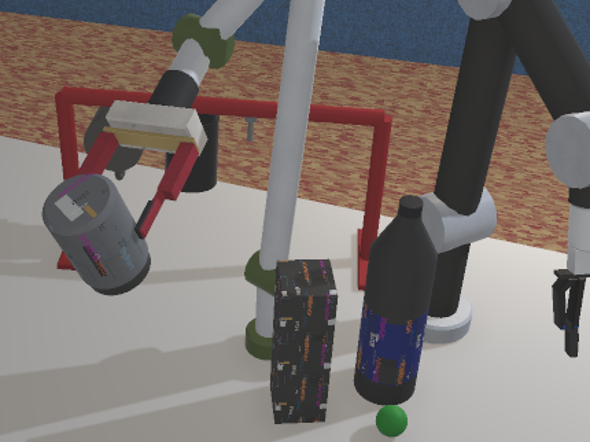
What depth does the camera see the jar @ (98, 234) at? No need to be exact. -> 3 feet.
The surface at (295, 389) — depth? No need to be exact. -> 4 feet.
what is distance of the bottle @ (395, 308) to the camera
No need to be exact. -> 4 feet.
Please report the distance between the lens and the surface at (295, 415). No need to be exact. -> 4 feet.
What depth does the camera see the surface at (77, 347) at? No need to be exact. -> 5 feet.
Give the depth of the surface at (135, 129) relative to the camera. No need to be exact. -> 4 feet.
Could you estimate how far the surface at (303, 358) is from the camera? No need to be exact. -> 4 feet.
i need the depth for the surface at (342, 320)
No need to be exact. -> 5 feet.
